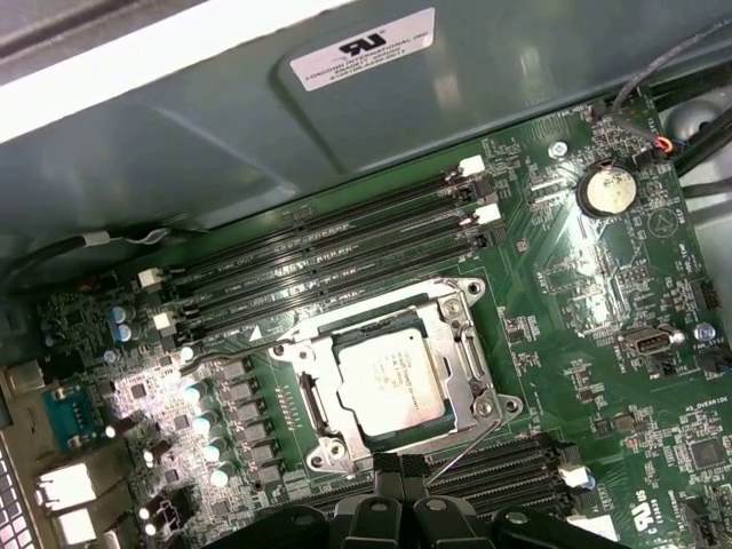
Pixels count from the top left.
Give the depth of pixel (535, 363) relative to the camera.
201 millimetres
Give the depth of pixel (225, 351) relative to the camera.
215 millimetres
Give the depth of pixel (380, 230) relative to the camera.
203 millimetres
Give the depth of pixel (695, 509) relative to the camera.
196 millimetres
